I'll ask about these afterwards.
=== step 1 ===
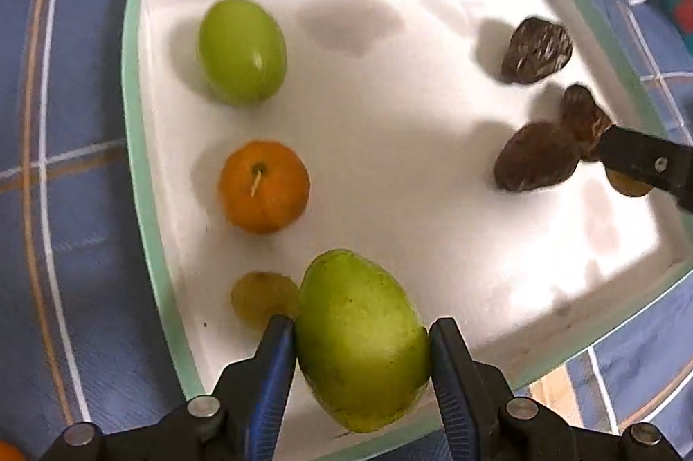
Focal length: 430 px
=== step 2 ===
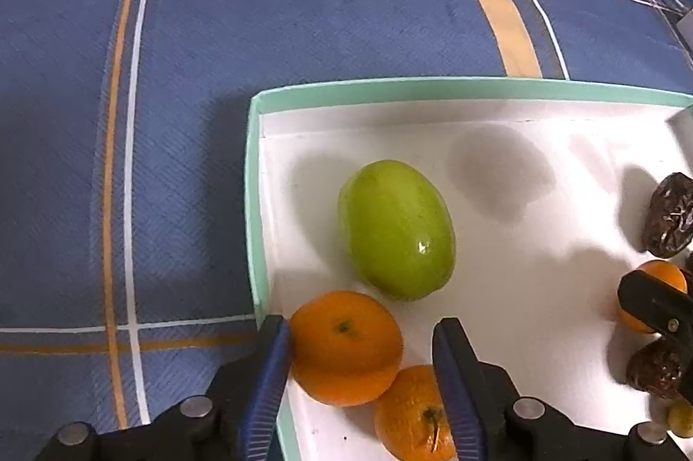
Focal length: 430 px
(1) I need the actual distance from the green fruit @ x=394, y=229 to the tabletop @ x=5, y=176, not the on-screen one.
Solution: 179 millimetres
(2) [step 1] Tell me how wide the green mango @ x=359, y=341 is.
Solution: 35 millimetres
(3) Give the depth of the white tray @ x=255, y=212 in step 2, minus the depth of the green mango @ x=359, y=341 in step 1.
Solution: 36 millimetres
